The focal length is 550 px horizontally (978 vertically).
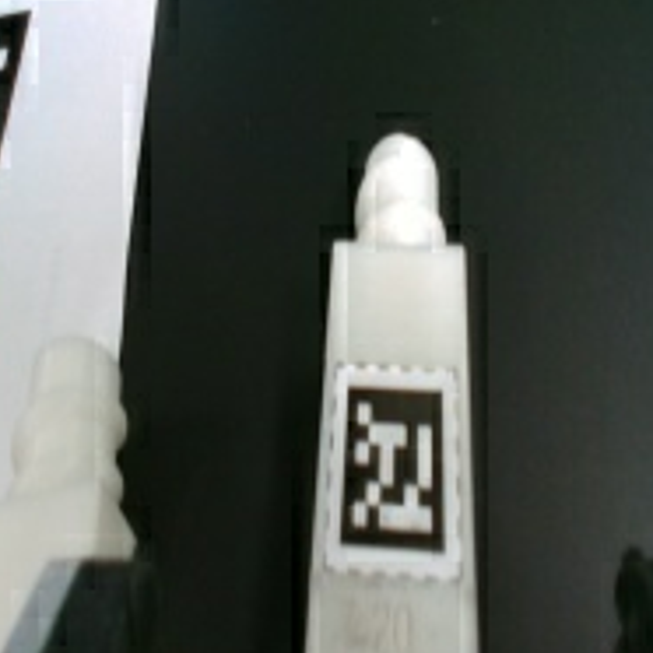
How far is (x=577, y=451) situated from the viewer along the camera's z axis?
138mm

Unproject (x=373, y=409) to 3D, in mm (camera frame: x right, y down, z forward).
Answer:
(10, 9, 112)

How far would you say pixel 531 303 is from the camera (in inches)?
6.04

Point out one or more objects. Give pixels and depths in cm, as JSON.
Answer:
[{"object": "white leg", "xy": [394, 444], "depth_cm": 10.9}]

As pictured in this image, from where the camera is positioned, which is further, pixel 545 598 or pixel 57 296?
pixel 57 296

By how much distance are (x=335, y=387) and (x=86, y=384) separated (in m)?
0.06

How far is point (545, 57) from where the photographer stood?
18.5cm

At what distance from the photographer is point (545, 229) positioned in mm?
161

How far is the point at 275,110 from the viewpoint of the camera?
189 mm

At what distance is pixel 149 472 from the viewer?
0.485 feet

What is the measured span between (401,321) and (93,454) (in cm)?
6.9

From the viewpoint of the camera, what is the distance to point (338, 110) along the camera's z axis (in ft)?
0.61

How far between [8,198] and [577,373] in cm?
17.7

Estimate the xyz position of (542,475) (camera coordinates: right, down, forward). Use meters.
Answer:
(0.054, 0.021, 0.137)

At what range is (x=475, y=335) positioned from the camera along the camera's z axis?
0.15m

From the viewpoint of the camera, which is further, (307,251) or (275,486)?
(307,251)

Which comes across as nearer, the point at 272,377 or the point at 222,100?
the point at 272,377

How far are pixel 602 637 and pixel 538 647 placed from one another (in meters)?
0.01
